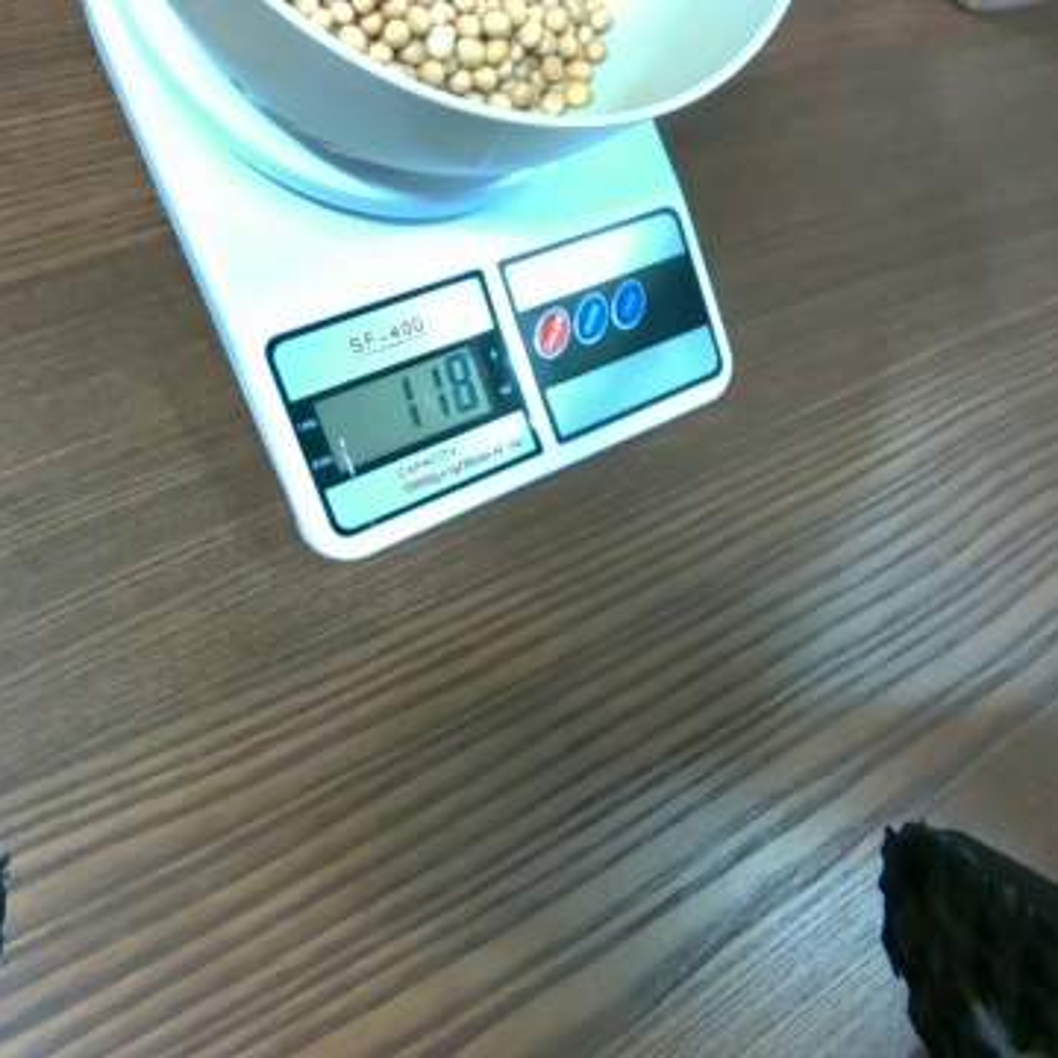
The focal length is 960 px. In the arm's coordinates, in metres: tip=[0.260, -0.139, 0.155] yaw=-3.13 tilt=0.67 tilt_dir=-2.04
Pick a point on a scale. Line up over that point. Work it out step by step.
Scale: pixel (474, 327)
Where the gripper would land: (238, 733)
Gap right in the picture: about 0.057 m
Gap up in the picture: about 0.112 m
Picture right, in the arm's axes = (cos(yaw), sin(yaw)) = (cos(-3.13), sin(-3.13)) = (-1.000, -0.012)
Picture up, in the arm's axes = (-sin(yaw), cos(yaw)) = (0.012, -1.000)
Move = gap right * picture right + gap up * picture up = 0.057 * (-1.000, -0.012) + 0.112 * (0.012, -1.000) = (-0.056, -0.113) m
Target = tip + move = (0.260, -0.139) + (-0.056, -0.113) = (0.204, -0.252) m
Distance to move = sqrt((-0.056)^2 + (-0.113)^2) = 0.126 m
Lined up before the move (within 0.02 m)? 0.126 >= 0.02, so no
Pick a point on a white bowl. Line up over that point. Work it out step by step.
White bowl: pixel (383, 119)
Where the gripper would land: (238, 733)
Gap right in the picture: about 0.012 m
Gap up in the picture: about 0.129 m
Picture right, in the arm's axes = (cos(yaw), sin(yaw)) = (cos(-3.13), sin(-3.13)) = (-1.000, -0.012)
Picture up, in the arm's axes = (-sin(yaw), cos(yaw)) = (0.012, -1.000)
Move = gap right * picture right + gap up * picture up = 0.012 * (-1.000, -0.012) + 0.129 * (0.012, -1.000) = (-0.010, -0.129) m
Target = tip + move = (0.260, -0.139) + (-0.010, -0.129) = (0.250, -0.268) m
Distance to move = sqrt((-0.010)^2 + (-0.129)^2) = 0.129 m
Lined up before the move (within 0.02 m)? 0.129 >= 0.02, so no
